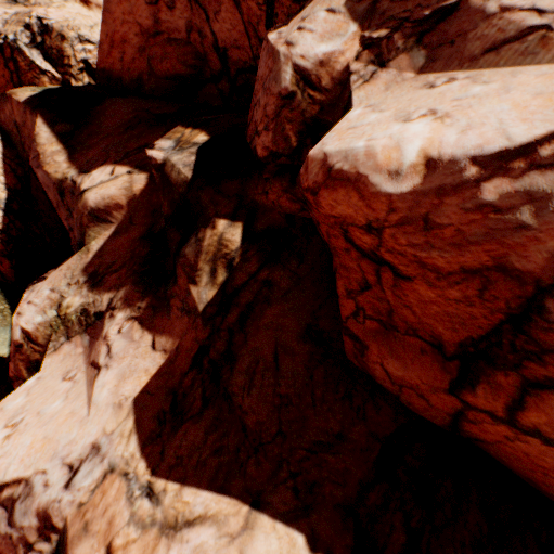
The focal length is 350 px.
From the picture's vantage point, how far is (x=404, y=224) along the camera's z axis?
624 centimetres

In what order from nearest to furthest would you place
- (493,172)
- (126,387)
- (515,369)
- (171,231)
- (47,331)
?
(493,172), (515,369), (126,387), (171,231), (47,331)

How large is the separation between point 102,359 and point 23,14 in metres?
25.4

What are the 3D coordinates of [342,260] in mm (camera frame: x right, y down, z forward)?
(1709, -456, 9044)

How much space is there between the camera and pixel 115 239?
16.1 metres

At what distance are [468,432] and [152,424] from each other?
8507mm

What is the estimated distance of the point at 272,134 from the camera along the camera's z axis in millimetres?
10636

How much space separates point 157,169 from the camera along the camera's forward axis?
1311 cm

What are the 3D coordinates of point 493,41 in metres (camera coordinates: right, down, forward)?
(5.02, -5.46, 7.54)

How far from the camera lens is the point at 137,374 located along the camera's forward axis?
1202 centimetres

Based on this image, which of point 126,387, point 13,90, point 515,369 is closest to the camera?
point 515,369

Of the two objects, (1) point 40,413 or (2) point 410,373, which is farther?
(1) point 40,413

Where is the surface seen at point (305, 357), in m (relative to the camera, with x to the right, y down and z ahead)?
(0.81, 2.25, 10.11)

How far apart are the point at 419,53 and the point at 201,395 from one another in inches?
451

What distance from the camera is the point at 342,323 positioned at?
9.70 m

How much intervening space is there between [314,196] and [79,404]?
1086 cm

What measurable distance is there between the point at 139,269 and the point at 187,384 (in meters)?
5.79

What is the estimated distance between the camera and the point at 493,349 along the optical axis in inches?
257

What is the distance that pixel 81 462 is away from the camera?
10.7 meters

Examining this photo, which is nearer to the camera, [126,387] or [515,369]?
[515,369]

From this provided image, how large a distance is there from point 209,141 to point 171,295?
6056 millimetres

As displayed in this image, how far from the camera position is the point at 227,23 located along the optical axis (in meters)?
16.3

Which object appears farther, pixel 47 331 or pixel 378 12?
pixel 47 331
